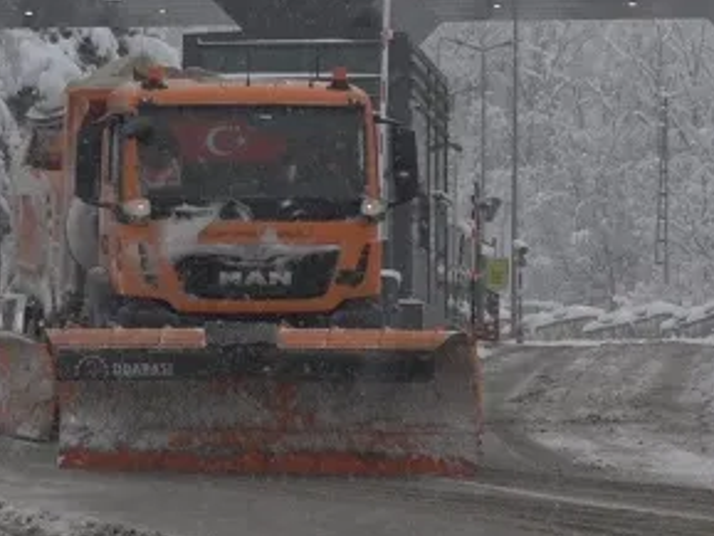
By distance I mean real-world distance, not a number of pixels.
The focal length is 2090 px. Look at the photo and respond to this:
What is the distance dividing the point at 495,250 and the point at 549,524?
61.7 ft

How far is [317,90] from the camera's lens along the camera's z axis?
15803 mm

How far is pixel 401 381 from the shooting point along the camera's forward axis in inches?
560

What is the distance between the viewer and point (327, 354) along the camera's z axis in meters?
14.1

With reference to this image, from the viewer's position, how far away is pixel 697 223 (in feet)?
219

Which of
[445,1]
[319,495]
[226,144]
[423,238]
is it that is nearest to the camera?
[319,495]

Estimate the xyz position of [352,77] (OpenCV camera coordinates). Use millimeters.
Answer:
(-44, -1689, 18532)

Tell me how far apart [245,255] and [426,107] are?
5398mm

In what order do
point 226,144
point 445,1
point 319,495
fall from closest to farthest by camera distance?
1. point 319,495
2. point 226,144
3. point 445,1

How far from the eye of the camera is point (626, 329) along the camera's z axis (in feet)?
152

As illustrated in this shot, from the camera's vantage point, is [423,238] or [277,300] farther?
[423,238]

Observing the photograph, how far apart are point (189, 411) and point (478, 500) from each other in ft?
8.68

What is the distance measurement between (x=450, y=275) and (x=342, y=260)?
686cm

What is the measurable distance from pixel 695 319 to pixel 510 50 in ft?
101

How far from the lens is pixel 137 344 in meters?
14.1

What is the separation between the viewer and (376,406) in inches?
567

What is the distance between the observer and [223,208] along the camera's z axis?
15197mm

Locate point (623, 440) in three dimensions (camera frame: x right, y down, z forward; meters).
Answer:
(2.33, 1.51, 18.32)

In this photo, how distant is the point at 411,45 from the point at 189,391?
19.3ft

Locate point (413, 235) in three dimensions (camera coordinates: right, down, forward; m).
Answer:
(0.51, -0.29, 18.72)

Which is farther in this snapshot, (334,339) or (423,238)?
(423,238)

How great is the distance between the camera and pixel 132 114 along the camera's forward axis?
51.0 feet

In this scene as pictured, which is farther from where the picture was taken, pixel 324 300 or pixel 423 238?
pixel 423 238
